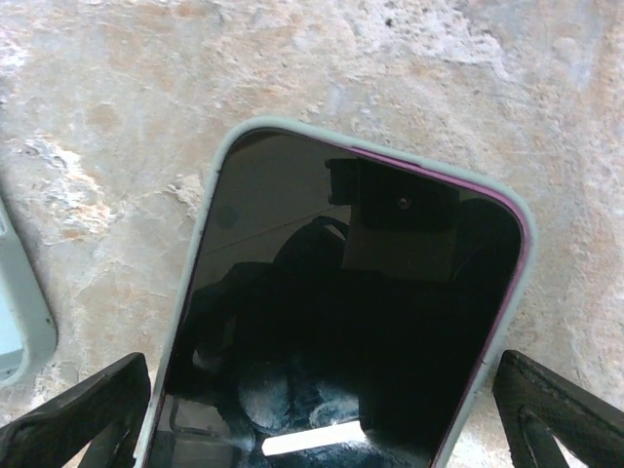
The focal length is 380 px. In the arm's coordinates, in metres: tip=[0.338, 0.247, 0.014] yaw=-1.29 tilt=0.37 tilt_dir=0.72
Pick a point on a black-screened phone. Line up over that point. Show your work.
Black-screened phone: at (341, 322)
Where the gripper would land: (324, 373)
Error right in the image ≈ 0.005 m
Error up in the image ≈ 0.014 m
Image right, in the arm's axes = (cos(yaw), sin(yaw)) = (cos(-1.29), sin(-1.29)) = (0.277, -0.961)
Image up, in the arm's axes = (-sin(yaw), cos(yaw)) = (0.961, 0.277)
Move = error right * image right + error up * image up = 0.005 * (0.277, -0.961) + 0.014 * (0.961, 0.277) = (0.015, -0.001) m
Target = tip + move = (0.338, 0.247) + (0.015, -0.001) = (0.353, 0.246) m
Length of the move = sqrt(0.015^2 + (-0.001)^2) = 0.015 m
Lined up before the move (within 0.02 m)? 0.015 < 0.02, so yes
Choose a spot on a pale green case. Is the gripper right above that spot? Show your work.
Pale green case: at (532, 232)
Where the gripper would land: (324, 373)
Error right in the image ≈ 0.050 m
Error up in the image ≈ 0.036 m
Image right, in the arm's axes = (cos(yaw), sin(yaw)) = (cos(-1.29), sin(-1.29)) = (0.277, -0.961)
Image up, in the arm's axes = (-sin(yaw), cos(yaw)) = (0.961, 0.277)
Move = error right * image right + error up * image up = 0.050 * (0.277, -0.961) + 0.036 * (0.961, 0.277) = (0.048, -0.038) m
Target = tip + move = (0.338, 0.247) + (0.048, -0.038) = (0.386, 0.209) m
Length of the move = sqrt(0.048^2 + (-0.038)^2) = 0.061 m
Lined up (within 0.02 m)? 0.061 >= 0.02, so no
